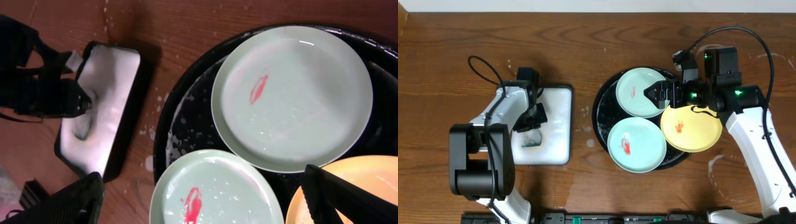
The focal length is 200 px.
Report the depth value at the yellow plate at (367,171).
20.9 cm.
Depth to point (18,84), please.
30.8 cm.
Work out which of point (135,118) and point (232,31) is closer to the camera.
Point (232,31).
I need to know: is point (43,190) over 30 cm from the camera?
Yes.
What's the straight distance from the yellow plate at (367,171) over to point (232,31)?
25.2 cm.
